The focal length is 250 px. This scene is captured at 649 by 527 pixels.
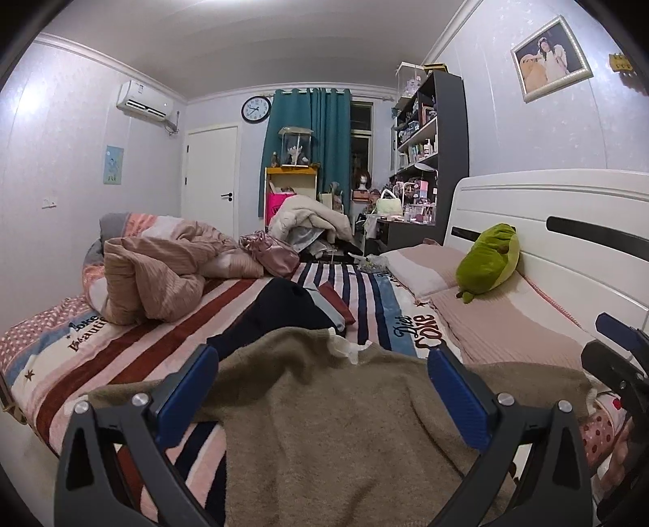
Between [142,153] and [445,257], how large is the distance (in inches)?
126.98

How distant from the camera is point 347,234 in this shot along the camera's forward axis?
2.113m

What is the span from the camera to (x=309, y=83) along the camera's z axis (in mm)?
2559

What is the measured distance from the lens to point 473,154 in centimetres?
133.6

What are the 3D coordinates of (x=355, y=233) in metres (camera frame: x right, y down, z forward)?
(0.359, -0.447, 2.702)

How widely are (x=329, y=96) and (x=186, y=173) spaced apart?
2.249 meters

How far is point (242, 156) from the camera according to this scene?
9.621 feet

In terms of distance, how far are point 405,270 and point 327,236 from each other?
1020 millimetres

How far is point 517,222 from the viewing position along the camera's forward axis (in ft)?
2.668

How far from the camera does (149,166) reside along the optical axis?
2303 mm

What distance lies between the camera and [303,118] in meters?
2.693

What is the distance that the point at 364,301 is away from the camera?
95.7 cm

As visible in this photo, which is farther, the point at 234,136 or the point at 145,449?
the point at 234,136

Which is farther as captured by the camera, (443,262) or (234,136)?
(234,136)

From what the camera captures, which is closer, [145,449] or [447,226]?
[145,449]

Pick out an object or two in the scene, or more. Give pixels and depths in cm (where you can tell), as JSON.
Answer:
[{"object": "pink satin bag", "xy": [272, 251], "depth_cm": 114.3}, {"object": "striped bedsheet", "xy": [365, 300], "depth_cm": 97.8}, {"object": "dark navy garment", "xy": [284, 308], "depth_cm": 53.0}, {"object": "fuzzy brown sweater", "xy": [337, 422], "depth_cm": 36.8}, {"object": "green plush toy", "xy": [491, 260], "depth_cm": 70.8}, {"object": "white headboard", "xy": [568, 203]}]

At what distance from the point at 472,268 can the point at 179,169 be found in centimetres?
373.2

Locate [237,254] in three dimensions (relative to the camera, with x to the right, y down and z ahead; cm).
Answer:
(-41.7, -9.7, 115.5)
